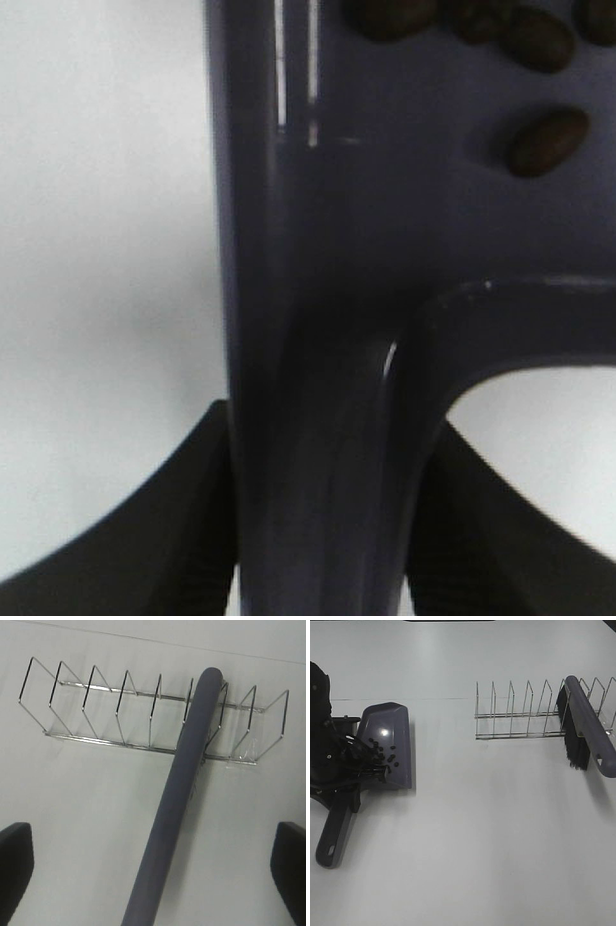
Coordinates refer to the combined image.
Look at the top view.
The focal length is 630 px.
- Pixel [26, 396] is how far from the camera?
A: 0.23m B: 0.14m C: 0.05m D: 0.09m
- B
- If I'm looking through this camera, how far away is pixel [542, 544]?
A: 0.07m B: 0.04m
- A
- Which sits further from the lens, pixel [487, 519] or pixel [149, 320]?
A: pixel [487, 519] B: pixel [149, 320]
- B
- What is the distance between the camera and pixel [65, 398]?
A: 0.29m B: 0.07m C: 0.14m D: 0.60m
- C
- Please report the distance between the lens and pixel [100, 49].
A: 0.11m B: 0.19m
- A
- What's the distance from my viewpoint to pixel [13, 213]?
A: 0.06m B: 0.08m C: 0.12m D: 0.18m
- C
